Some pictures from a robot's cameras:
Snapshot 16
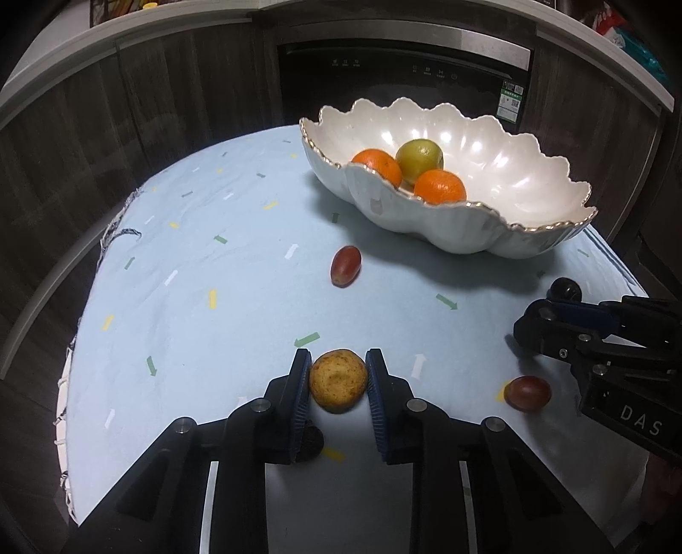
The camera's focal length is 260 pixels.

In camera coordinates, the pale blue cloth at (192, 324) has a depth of 15 centimetres.
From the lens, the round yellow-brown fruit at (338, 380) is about 10 centimetres away.
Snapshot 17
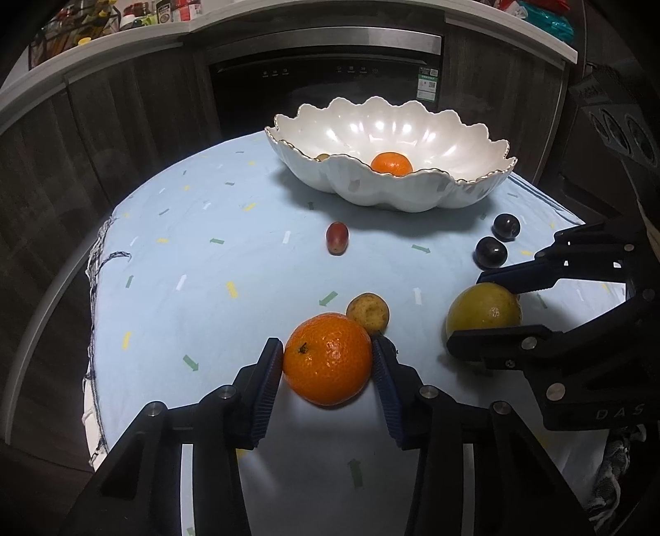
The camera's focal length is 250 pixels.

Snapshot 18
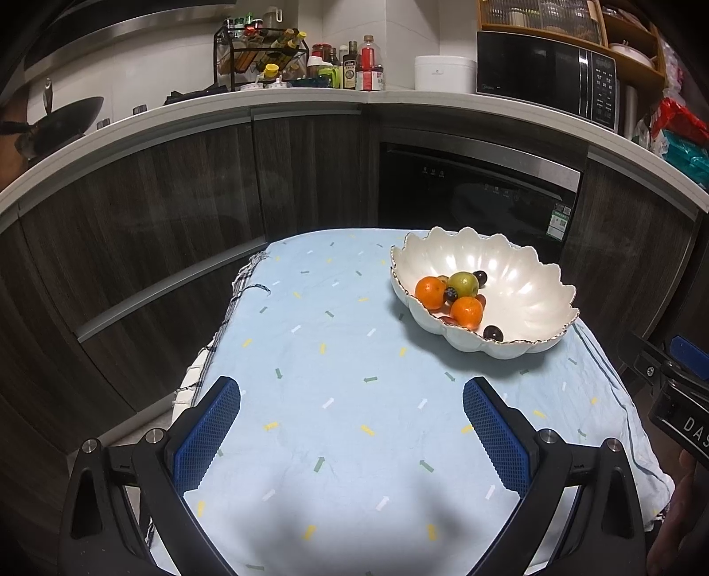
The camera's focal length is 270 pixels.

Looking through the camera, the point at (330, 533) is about 15 centimetres away.
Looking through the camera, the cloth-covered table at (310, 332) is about 34 centimetres away.
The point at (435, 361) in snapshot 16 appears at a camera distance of 13 centimetres.
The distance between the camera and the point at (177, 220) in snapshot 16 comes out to 22 centimetres.
